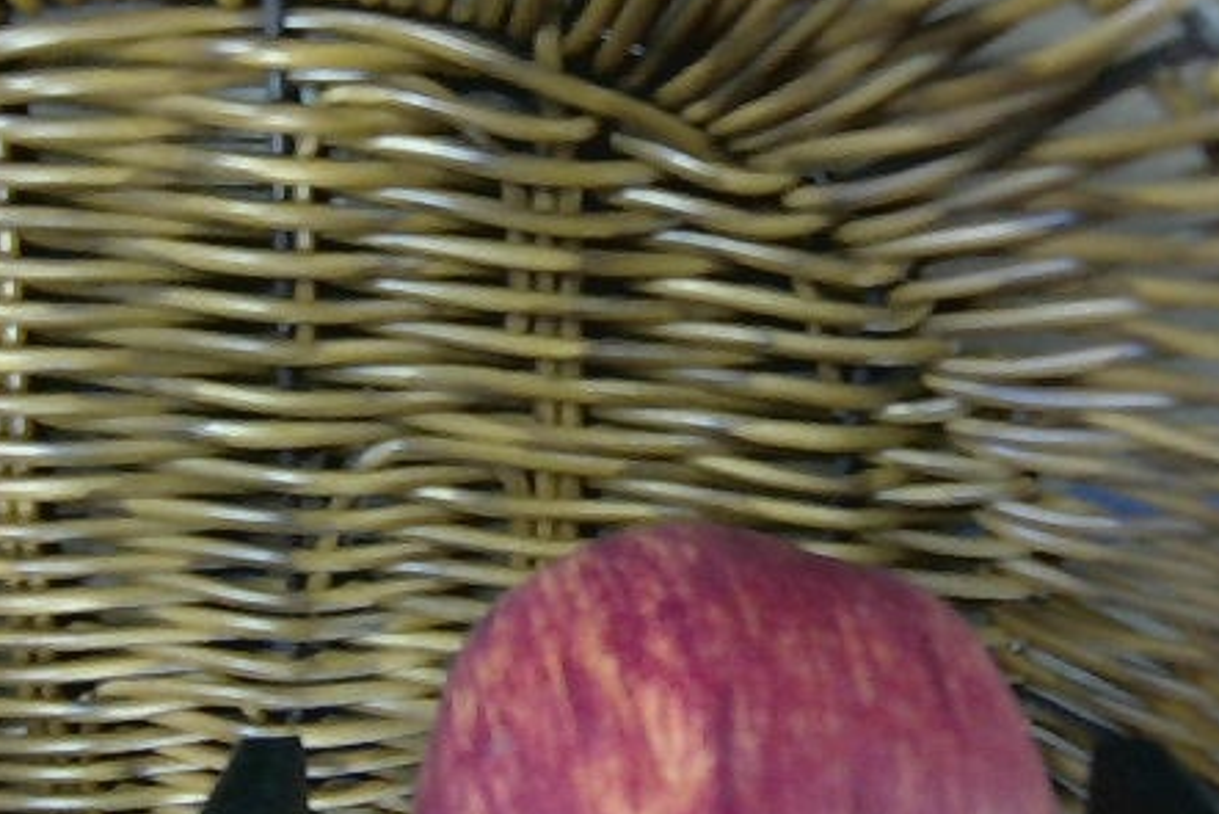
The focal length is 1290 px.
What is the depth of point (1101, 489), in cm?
17.5
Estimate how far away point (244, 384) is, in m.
0.177
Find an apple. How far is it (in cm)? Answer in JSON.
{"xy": [737, 793], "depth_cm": 10.1}
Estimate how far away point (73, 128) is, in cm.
16.3
